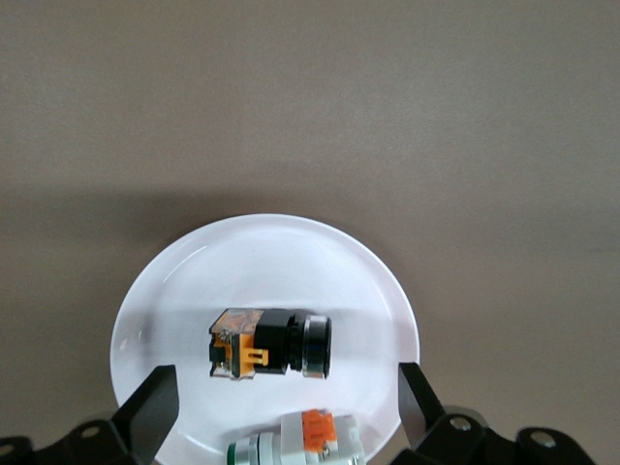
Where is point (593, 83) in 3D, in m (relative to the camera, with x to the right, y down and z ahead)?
(0.173, -0.092, 0.228)

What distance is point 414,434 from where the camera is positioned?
0.124 m

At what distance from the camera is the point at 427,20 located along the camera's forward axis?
0.216 metres

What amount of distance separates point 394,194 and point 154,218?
146 millimetres

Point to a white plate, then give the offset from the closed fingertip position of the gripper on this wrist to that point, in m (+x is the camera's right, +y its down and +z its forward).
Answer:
[184, 282], offset (-0.066, -0.031, 0.061)

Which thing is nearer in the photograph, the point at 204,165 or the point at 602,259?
the point at 204,165

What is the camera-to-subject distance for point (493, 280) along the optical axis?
244mm

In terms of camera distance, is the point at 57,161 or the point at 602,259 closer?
the point at 57,161

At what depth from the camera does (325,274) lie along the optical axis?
23.1 cm

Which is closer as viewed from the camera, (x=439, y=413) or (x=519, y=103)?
(x=439, y=413)

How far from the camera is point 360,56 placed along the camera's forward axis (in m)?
0.217

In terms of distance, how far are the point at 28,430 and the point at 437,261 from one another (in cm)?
28.3

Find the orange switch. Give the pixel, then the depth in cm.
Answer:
(269, 345), 20.2 cm

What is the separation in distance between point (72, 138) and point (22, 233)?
6.5cm

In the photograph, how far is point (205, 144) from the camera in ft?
0.719

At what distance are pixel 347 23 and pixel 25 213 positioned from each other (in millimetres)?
218

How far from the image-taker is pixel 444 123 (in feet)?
0.742

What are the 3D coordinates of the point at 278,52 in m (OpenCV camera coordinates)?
(-0.019, -0.104, 0.214)

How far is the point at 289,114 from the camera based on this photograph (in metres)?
0.220
